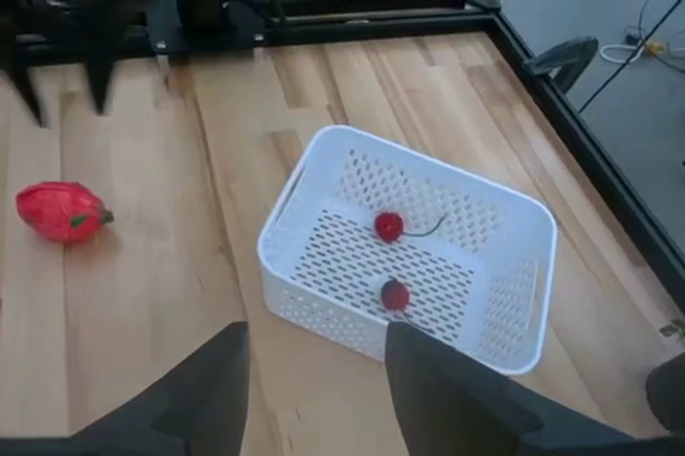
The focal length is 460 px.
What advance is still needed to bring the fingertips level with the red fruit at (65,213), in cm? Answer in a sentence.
For the fingertips to be even with the red fruit at (65,213), the arm must advance 24.8 cm.

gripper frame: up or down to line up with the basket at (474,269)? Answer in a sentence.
In the gripper's frame, the vertical direction toward the basket at (474,269) is down.

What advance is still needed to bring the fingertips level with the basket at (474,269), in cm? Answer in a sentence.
For the fingertips to be even with the basket at (474,269), the arm must advance 28.1 cm.

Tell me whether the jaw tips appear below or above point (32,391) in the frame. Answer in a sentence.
The jaw tips appear above point (32,391) in the frame.

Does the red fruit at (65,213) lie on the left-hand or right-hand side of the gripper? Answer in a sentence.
Relative to the gripper, the red fruit at (65,213) is on the left.

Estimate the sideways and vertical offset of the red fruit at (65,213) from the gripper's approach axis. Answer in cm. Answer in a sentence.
The in-plane displacement from the gripper axis to the red fruit at (65,213) amounts to 17.8 cm to the left and 3.6 cm down.

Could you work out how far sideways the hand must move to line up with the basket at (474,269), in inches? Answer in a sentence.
The left/right gap between the gripper fingers and the basket at (474,269) measures 6.4 in to the right.

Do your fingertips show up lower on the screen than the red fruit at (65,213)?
Yes.

